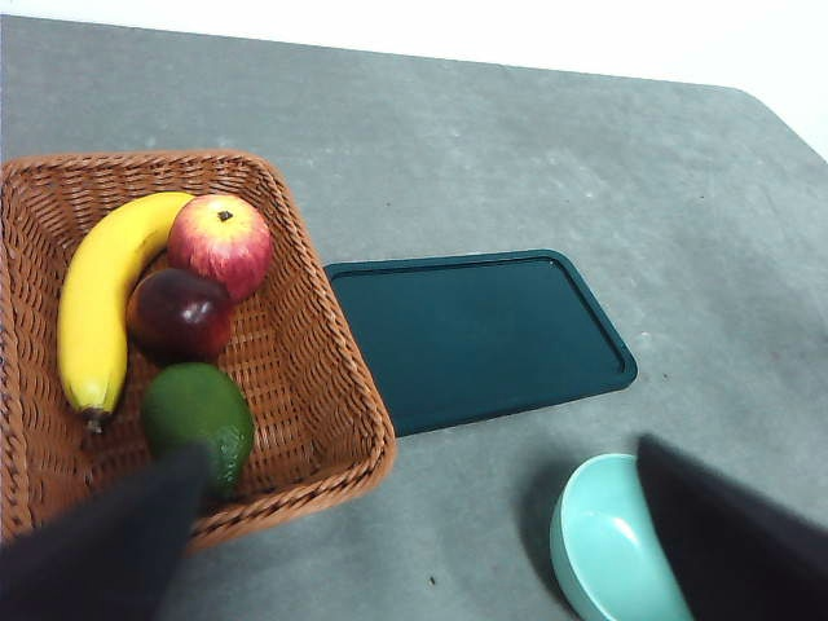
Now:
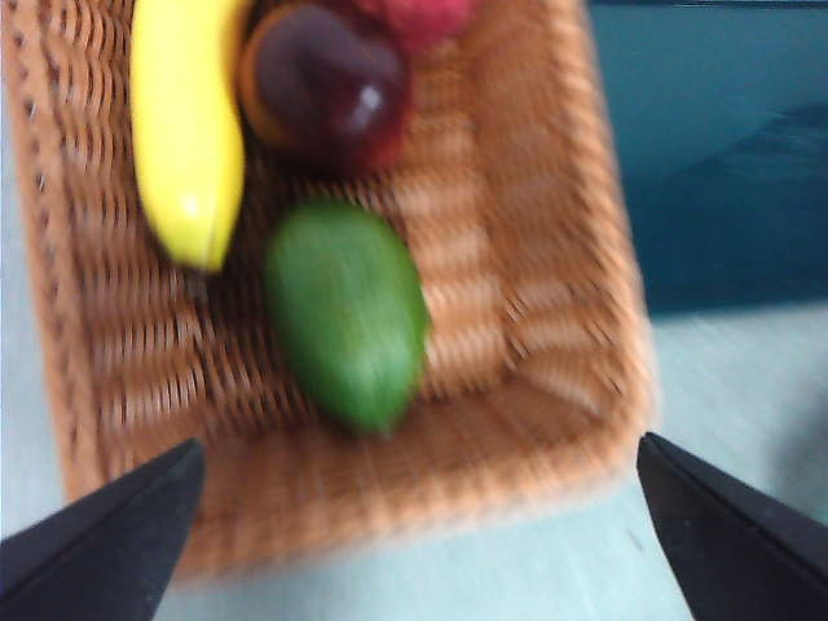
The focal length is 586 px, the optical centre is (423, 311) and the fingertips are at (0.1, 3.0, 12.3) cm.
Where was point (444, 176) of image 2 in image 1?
[260, 363]
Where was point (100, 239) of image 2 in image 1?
[33, 401]
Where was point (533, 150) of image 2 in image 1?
[306, 331]
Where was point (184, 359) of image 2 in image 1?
[79, 489]
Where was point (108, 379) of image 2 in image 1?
[34, 477]
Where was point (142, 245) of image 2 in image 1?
[57, 412]
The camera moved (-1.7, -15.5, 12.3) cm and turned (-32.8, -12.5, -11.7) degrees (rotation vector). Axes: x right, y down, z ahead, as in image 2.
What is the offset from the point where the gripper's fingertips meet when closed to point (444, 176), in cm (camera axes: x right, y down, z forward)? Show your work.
Same point in image 1: (260, 363)
Lens distortion: small
Corrected for the turn = (260, 363) rotated by (32.8, 12.5, 11.7) degrees = (411, -17)
Disparity in y = -17 - 176 = -193 px
Pixels from centre = -17 - 311 = -328 px
Depth = (focal length * move down - pixels from centre * move ahead) / disparity = (586 * (-15.5) - (-328) * 12.3) / (-193) = (-9083 - (-4034.4)) / (-193) = -5048.6 / (-193) = 26.2 cm
Right of the camera = (x - centre x) * depth / focal length = (444 - 423) * 26.2 / 586 = 0.9 cm
Down from the camera = (y - centre y) * depth / focal length = (176 - 311) * 26.2 / 586 = -6.0 cm
From the fingertips = (right, down, depth) - fingertips = (0.9, -6.0, 26.2) - (0.1, 3.0, 12.3) = (0.8, -9.0, 13.9) cm
Between the fingers? no
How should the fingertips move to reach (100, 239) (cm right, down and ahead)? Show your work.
Same point in image 1: (33, 401)
Lens distortion: small
Corrected for the turn = (33, 401) rotated by (32.8, 12.5, 11.7) degrees = (191, -12)
Disparity in y = -12 - 239 = -251 px
Pixels from centre = -12 - 311 = -323 px
Depth = (focal length * move down - pixels from centre * move ahead) / disparity = (586 * (-15.5) - (-323) * 12.3) / (-251) = (-9083 - (-3972.9)) / (-251) = -5110.1 / (-251) = 20.4 cm
Right of the camera = (x - centre x) * depth / focal length = (100 - 423) * 20.4 / 586 = -11.2 cm
Down from the camera = (y - centre y) * depth / focal length = (239 - 311) * 20.4 / 586 = -2.5 cm
From the fingertips = (right, down, depth) - fingertips = (-11.2, -2.5, 20.4) - (0.1, 3.0, 12.3) = (-11.3, -5.5, 8.1) cm
Between the fingers? no
